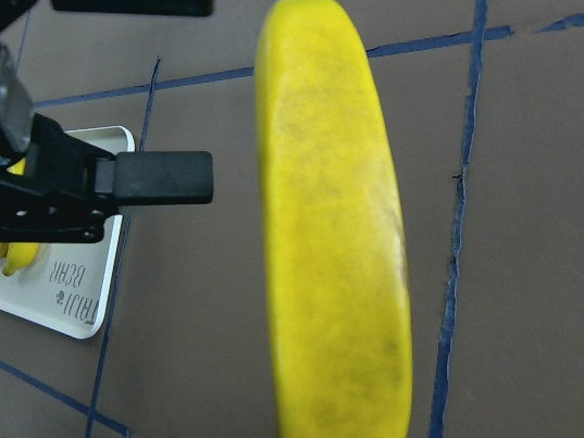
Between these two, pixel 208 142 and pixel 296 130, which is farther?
pixel 208 142

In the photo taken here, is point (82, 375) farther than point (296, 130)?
Yes

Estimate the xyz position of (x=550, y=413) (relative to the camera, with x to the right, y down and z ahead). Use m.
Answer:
(0.162, 0.122, 0.320)

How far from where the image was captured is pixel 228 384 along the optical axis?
0.476 m

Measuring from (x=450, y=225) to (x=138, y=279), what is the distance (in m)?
0.364

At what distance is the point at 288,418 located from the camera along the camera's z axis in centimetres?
10.9

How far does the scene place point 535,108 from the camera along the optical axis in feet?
1.158

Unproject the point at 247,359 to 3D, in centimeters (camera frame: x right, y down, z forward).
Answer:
(-4.1, 12.9, 46.8)

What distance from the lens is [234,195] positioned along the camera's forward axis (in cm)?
51.2

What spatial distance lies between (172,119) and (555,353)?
45.7cm

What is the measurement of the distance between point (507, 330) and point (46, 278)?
600 millimetres

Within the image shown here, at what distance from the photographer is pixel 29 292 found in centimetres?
71.6

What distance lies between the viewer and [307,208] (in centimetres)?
11.1

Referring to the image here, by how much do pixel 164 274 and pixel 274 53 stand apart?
46.6cm

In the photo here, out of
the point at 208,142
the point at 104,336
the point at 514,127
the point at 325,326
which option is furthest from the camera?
the point at 104,336

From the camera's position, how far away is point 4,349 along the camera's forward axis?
0.734m

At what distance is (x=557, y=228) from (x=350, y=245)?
0.276 m

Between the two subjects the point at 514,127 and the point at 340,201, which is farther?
the point at 514,127

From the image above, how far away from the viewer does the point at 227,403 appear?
1.554 feet

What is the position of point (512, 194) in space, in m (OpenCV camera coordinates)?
(0.155, -0.018, 0.353)

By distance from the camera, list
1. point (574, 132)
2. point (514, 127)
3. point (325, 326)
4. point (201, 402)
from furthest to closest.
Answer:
point (201, 402) → point (514, 127) → point (574, 132) → point (325, 326)

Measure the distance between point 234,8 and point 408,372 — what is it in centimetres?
53.0

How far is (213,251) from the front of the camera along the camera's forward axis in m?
0.516
